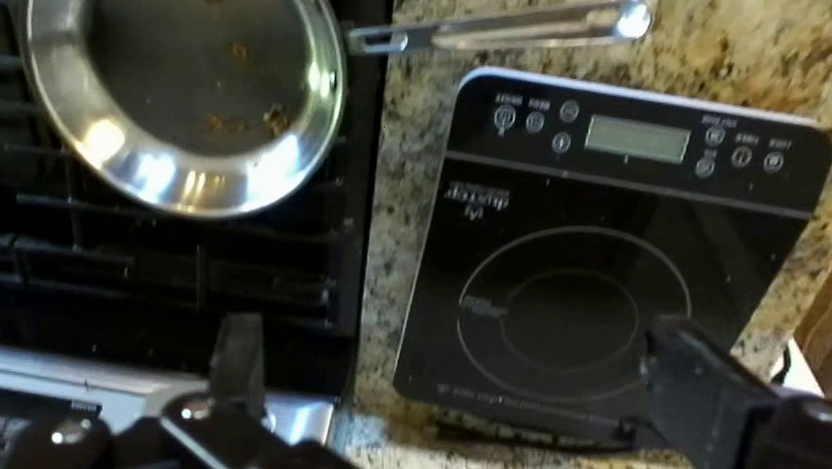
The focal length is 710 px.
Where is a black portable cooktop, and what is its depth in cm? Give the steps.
Pixel: (573, 304)
Edge pixels: (431, 219), (762, 295)
Apparent size = sqrt((762 - 431)^2 + (295 - 219)^2) = 340 px
True size: about 29.0 cm
Depth = focal length * true size / apparent size = 710 * 29.0 / 340 = 60.6 cm
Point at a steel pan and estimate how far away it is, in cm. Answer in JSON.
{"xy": [204, 50], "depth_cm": 60.5}
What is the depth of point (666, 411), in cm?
15.3
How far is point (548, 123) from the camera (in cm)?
56.7
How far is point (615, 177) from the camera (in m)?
0.576
